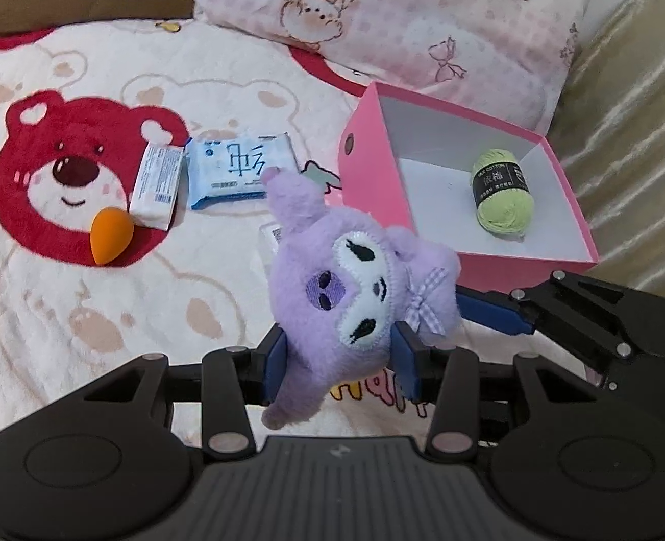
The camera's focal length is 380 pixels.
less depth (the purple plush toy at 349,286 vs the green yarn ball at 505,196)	the purple plush toy
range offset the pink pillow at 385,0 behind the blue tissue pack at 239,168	73 mm
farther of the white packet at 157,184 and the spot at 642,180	the spot at 642,180
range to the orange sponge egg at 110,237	286 mm
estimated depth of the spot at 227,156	370 mm
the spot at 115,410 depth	66 mm
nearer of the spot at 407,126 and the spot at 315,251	the spot at 315,251
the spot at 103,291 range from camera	285 mm
